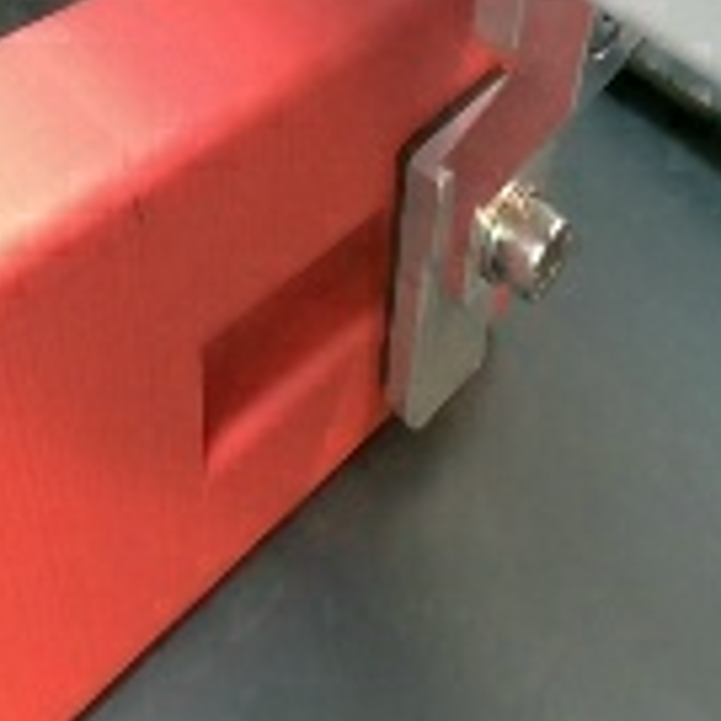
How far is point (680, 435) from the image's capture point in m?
0.159

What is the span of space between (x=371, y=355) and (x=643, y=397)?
2.25 inches

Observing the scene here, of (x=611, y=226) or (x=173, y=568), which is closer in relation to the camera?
(x=173, y=568)

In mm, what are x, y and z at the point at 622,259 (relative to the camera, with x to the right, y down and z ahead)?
(56, -16, 187)

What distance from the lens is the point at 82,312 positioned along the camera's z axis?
9.1cm

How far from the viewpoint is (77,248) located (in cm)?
8.7

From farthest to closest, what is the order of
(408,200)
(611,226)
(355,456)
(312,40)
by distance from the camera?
(611,226)
(355,456)
(408,200)
(312,40)

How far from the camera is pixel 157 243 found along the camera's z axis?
9.5 cm

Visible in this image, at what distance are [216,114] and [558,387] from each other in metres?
0.089

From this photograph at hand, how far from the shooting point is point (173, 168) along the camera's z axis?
9.3 centimetres

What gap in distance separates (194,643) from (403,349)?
1.90 inches

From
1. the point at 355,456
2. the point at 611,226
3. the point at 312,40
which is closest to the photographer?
the point at 312,40

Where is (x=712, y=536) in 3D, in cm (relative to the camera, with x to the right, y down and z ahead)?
(6.1, 2.3, 14.6)

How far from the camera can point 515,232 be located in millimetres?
126

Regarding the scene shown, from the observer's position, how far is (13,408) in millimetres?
88

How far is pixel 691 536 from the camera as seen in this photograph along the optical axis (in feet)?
0.477

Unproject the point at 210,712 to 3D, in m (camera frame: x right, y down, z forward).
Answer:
(-0.022, 0.039, 0.119)

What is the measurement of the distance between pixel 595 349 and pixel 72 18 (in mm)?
110

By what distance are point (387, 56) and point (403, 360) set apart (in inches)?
1.55

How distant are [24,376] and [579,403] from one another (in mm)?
107

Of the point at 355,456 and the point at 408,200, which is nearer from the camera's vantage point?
the point at 408,200

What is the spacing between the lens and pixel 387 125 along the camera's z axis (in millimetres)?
119

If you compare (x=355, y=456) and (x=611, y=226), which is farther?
(x=611, y=226)
